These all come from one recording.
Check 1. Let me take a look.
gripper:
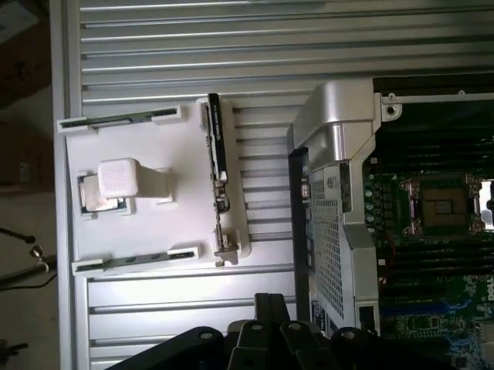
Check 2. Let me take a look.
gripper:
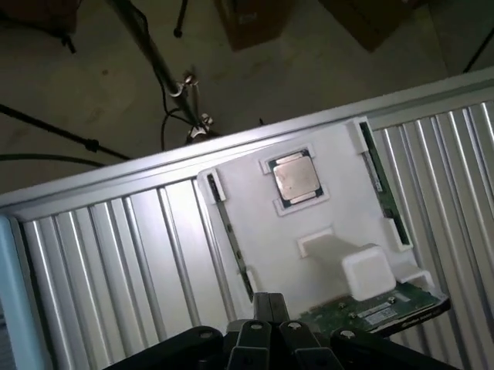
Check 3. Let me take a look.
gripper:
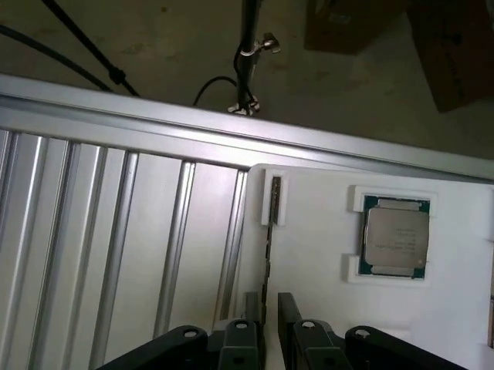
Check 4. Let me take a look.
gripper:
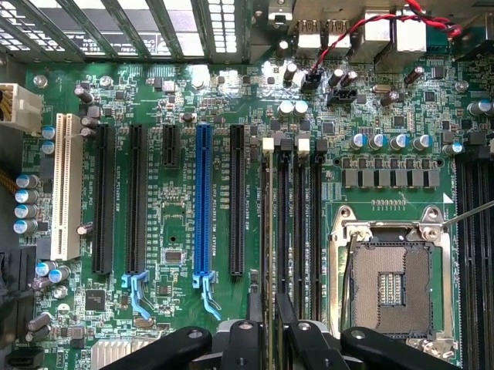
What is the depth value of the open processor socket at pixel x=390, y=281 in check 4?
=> Estimated at 18.8 cm.
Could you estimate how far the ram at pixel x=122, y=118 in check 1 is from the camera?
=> 35.5 cm or so.
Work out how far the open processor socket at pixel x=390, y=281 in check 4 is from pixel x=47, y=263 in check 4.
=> About 20.9 cm, straight-line.
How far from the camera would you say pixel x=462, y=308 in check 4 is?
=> The camera is 18.8 cm from pixel x=462, y=308 in check 4.
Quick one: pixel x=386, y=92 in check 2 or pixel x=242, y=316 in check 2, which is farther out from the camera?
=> Pixel x=386, y=92 in check 2 is the more distant one.
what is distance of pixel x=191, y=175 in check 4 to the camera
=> 19.2 cm.
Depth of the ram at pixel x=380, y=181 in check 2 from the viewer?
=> The camera is 31.7 cm from the ram at pixel x=380, y=181 in check 2.
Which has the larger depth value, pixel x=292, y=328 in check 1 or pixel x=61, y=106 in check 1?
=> Pixel x=61, y=106 in check 1, by depth.
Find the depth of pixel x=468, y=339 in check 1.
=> The depth is 35.4 cm.
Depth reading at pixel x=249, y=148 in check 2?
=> Somewhere near 34.5 cm.
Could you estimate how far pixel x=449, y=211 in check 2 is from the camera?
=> Depth: 34.3 cm.
